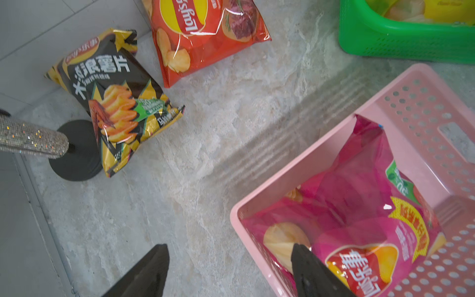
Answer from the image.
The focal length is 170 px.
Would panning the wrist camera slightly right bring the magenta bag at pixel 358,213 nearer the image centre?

Yes.

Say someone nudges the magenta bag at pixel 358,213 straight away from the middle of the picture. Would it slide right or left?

Right.

